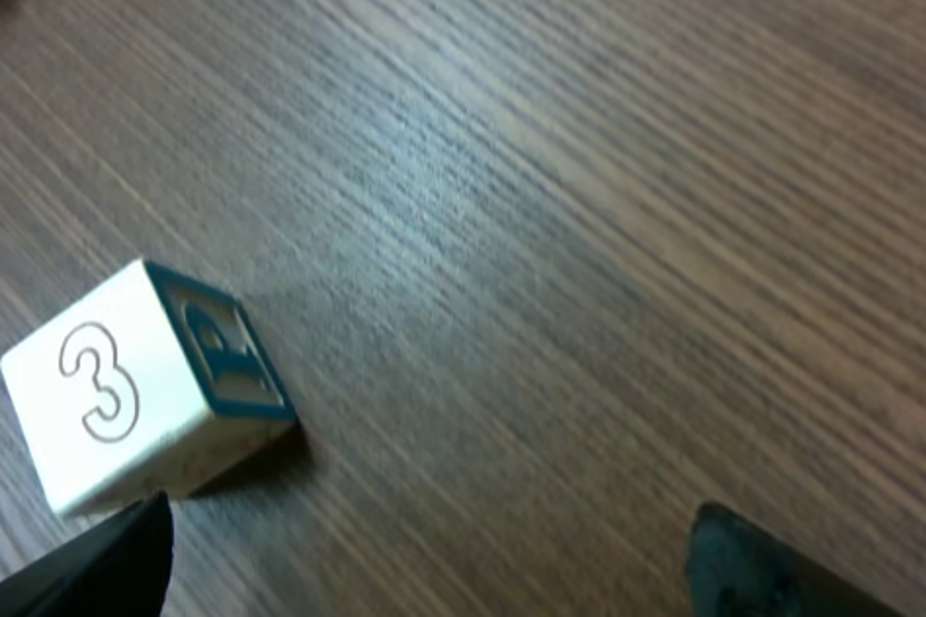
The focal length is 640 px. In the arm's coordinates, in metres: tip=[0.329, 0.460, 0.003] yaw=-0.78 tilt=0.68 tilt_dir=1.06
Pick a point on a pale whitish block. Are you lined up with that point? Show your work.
Pale whitish block: pixel (143, 379)
Spot straight below the gripper: (448, 521)
Offset right in the image ~ -0.041 m
Offset up in the image ~ 0.021 m
Image right, in the arm's axes = (cos(yaw), sin(yaw)) = (cos(-0.78), sin(-0.78)) = (0.711, -0.703)
Image up, in the arm's axes = (-sin(yaw), cos(yaw)) = (0.703, 0.711)
Move = offset right * image right + offset up * image up = -0.041 * (0.711, -0.703) + 0.021 * (0.703, 0.711) = (-0.014, 0.044) m
Goal = tip + move = (0.329, 0.460) + (-0.014, 0.044) = (0.315, 0.504) m
Length of the move = sqrt((-0.014)**2 + 0.044**2) = 0.046 m
Lined up (within 0.02 m)? 0.046 >= 0.02, so no
